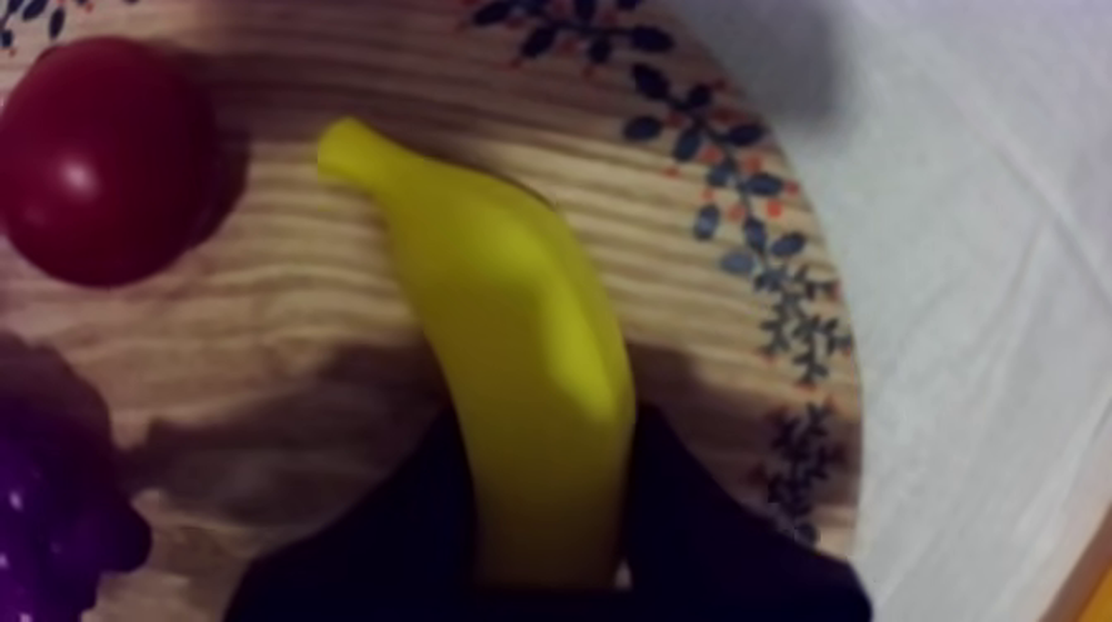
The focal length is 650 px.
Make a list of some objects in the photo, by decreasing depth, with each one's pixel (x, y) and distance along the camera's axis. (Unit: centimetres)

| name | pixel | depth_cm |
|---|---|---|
| white cloth | [953, 157] | 14.3 |
| round wooden board | [252, 389] | 12.6 |
| red toy tomato | [110, 154] | 8.0 |

